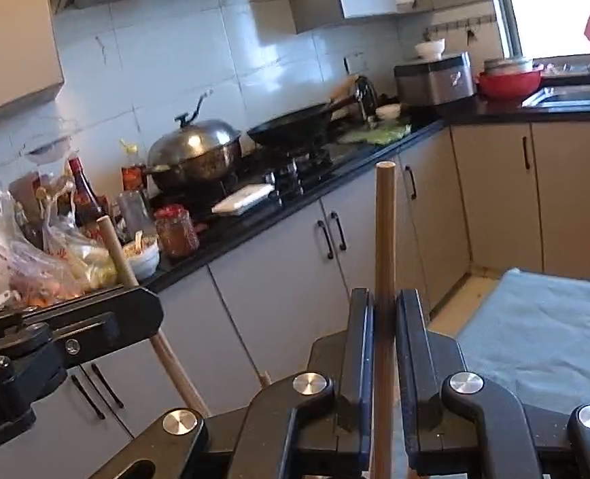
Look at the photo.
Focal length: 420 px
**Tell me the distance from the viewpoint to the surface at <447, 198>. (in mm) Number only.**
1612

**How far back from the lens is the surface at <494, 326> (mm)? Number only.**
522

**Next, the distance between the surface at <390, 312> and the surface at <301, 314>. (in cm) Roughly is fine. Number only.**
109

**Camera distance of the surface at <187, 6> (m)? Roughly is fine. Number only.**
1.34

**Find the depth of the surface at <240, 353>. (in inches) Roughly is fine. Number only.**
42

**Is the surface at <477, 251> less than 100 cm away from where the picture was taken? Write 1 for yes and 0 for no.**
0

